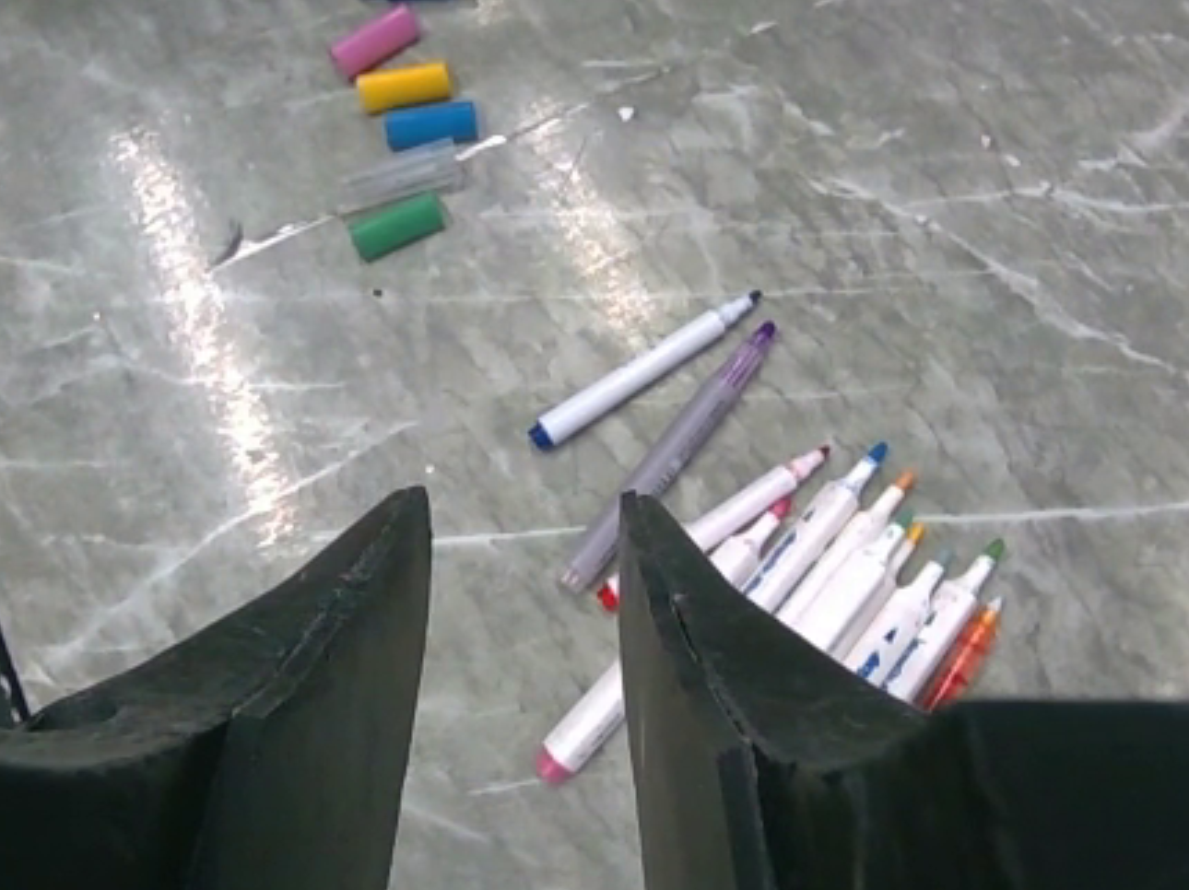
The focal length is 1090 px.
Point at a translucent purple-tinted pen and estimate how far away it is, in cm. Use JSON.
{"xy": [723, 388], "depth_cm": 34.4}
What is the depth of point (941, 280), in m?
0.355
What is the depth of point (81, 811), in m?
0.048
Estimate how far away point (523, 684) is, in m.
0.337
